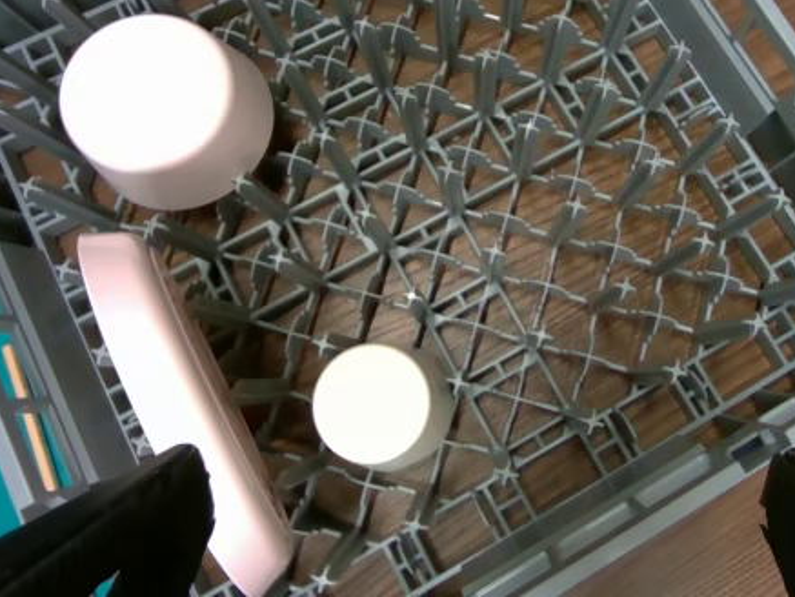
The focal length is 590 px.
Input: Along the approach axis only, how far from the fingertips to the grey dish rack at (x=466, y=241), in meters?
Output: 0.308 meters
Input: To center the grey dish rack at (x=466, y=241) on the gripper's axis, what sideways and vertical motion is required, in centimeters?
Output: Left 1.7 centimeters, down 8.3 centimeters
